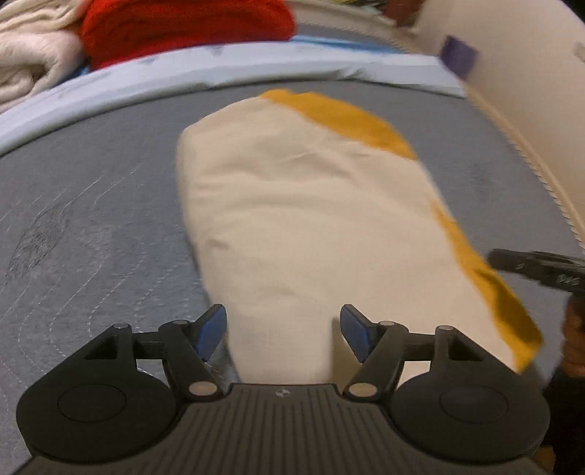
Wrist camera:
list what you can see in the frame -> A pale cloth with a yellow-orange edge, a grey fabric surface with a whitish band, a red cushion-like item, some white fabric, a black gripper in front and part of another dark device on the right.
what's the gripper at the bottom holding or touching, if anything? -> looks like the pale cloth
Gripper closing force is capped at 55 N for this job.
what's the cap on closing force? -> The closing force is capped at 55 N.
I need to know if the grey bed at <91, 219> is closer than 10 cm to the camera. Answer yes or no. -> No
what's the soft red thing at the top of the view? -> It looks like a red cushion or pillow, partly cut off by the frame.
